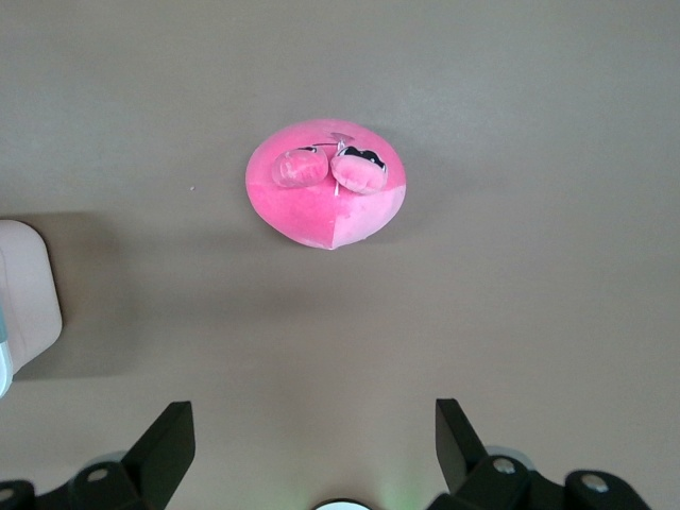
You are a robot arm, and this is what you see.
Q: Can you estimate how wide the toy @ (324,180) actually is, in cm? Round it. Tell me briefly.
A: 18 cm wide.
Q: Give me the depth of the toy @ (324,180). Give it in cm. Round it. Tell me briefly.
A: About 40 cm from the camera.
